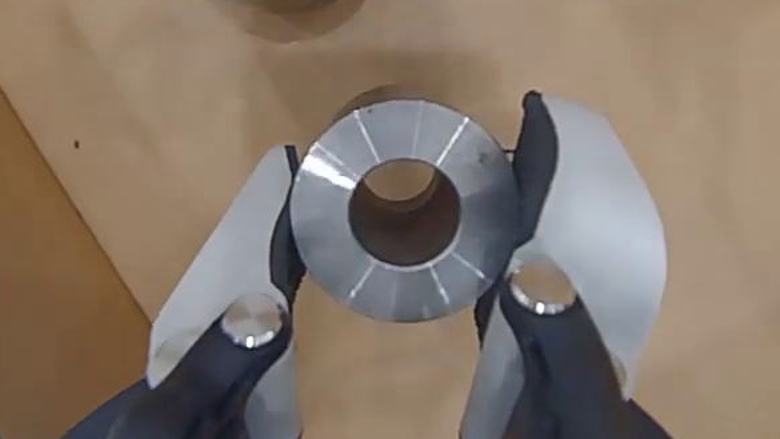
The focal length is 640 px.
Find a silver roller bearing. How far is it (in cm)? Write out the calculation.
Position in the image: (392, 236)
Edges: (336, 296), (475, 122)
Size in the image = √((475 - 336)² + (296 - 122)²) = 223 px
True size ≈ 4.0 cm
Distance from the camera = focal length · true size / size in the image = 640 · 4.0 / 223 = 11.5 cm
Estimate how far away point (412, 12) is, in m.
0.17
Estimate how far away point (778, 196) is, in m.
0.17
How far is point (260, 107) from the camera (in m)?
0.18
